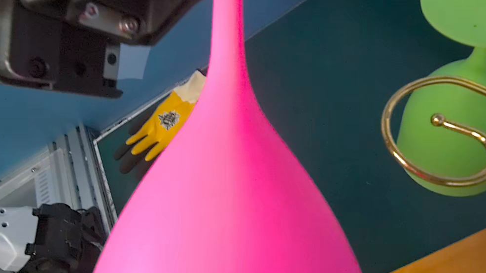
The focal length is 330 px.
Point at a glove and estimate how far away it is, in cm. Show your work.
Position in the image: (153, 129)
Opposite edges: (120, 170), (200, 72)
Size in the image = sqrt((200 - 120)^2 + (170 - 72)^2) = 127 px
Physical size: about 25.5 cm
Depth = focal length * physical size / size in the image = 330 * 25.5 / 127 = 66.3 cm
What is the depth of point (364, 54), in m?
0.632
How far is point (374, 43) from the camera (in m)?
0.640
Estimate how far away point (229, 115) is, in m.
0.077
